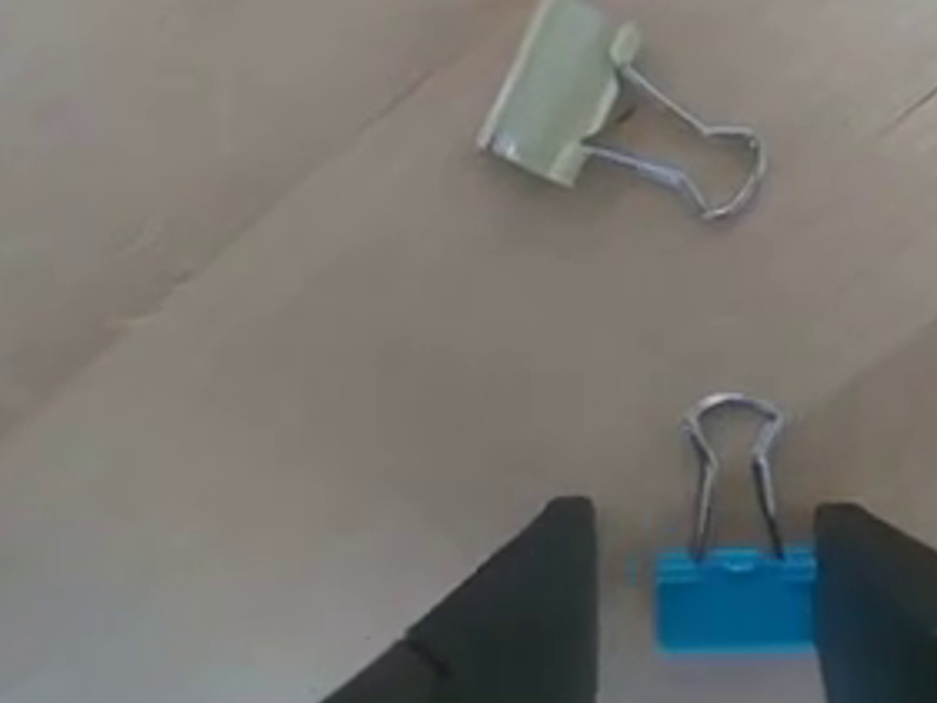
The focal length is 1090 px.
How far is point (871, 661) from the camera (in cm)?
8.8
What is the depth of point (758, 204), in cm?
8.8
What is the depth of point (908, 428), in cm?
9.4
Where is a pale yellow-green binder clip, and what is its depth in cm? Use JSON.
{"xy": [571, 68], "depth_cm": 8.2}
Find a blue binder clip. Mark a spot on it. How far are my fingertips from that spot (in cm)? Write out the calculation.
Where the fingertips would meet: pixel (692, 574), depth ≈ 10.9 cm
Blue binder clip: pixel (735, 591), depth ≈ 9.6 cm
Forward = object depth - fingertip depth = 9.6 - 10.9 = -1.3 cm
Right of the fingertips ≈ 0.3 cm
Down from the fingertips ≈ -0.1 cm
Straight-line distance = √(forward² + right² + down²) = √((-1.3)² + 0.3² + (-0.1)²) = 1.3 cm
